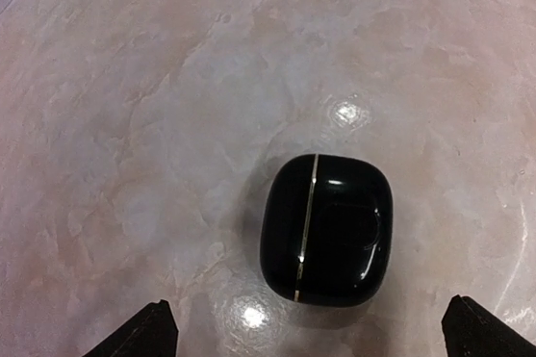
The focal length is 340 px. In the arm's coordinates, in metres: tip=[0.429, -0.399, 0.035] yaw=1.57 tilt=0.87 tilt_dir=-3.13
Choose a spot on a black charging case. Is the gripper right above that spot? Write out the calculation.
Black charging case: pixel (325, 240)
Where the gripper would land: (309, 317)
Gap right in the image ≈ 0.006 m
Gap up in the image ≈ 0.026 m
Image right, in the arm's axes = (cos(yaw), sin(yaw)) = (cos(1.57), sin(1.57)) = (0.001, 1.000)
Image up, in the arm's axes = (-sin(yaw), cos(yaw)) = (-1.000, 0.001)
Move = gap right × image right + gap up × image up = 0.006 × (0.001, 1.000) + 0.026 × (-1.000, 0.001) = (-0.026, 0.006) m
Target = tip + move = (0.429, -0.399) + (-0.026, 0.006) = (0.403, -0.393) m
Distance to move = √((-0.026)² + 0.006²) = 0.027 m
Lined up (within 0.02 m)? 0.027 ≥ 0.02, so no
